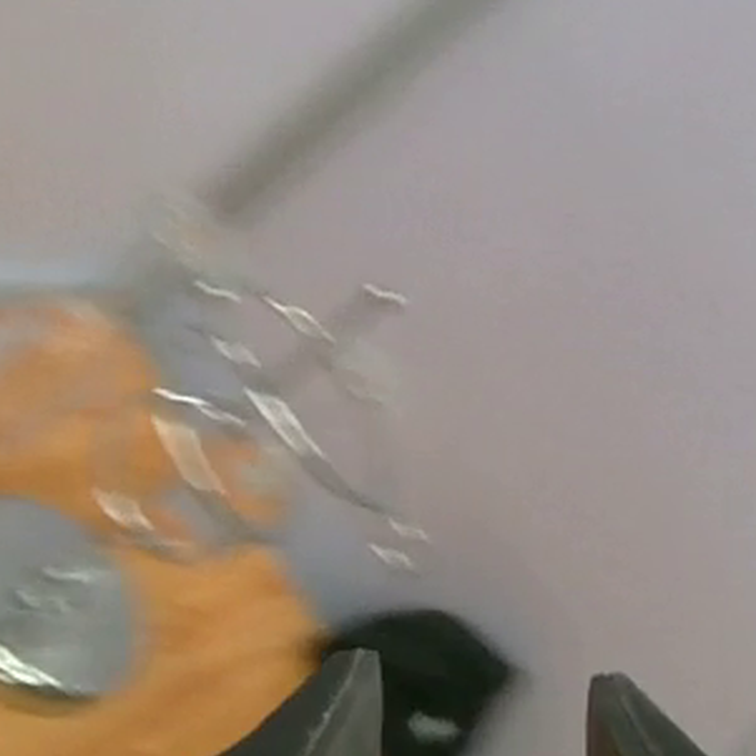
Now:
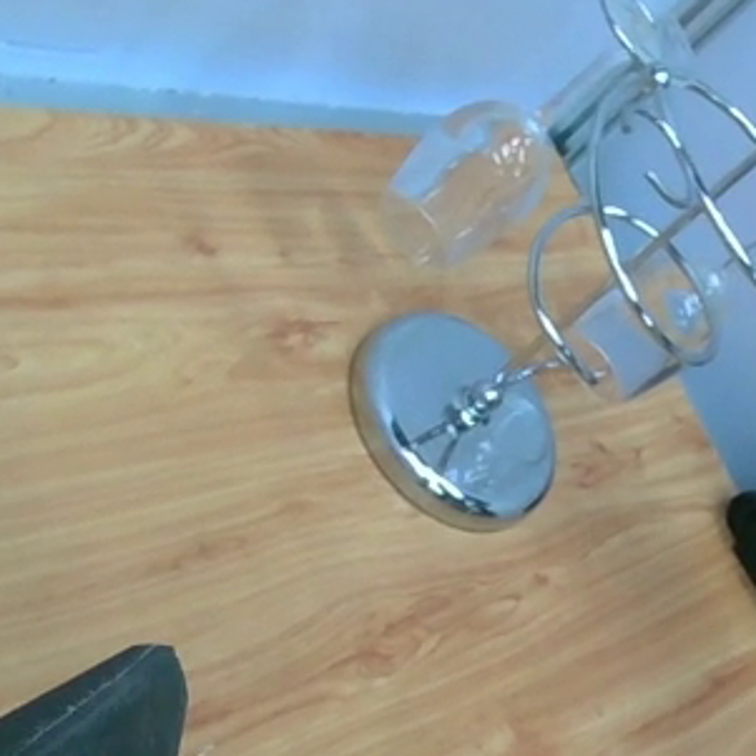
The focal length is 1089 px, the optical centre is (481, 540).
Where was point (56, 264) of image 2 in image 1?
out of view
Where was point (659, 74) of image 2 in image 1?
[211, 285]
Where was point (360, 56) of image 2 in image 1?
out of view
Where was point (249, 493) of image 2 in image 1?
out of view
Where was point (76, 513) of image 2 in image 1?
out of view
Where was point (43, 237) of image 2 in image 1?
out of view
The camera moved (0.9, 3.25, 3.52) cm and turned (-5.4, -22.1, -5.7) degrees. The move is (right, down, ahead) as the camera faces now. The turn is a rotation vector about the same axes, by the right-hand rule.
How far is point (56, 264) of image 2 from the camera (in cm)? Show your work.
Match in image 1: out of view, so can't triangulate
Estimated depth ≈ 54.0 cm
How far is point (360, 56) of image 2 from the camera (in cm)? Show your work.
Match in image 1: out of view, so can't triangulate
Estimated depth ≈ 72.3 cm
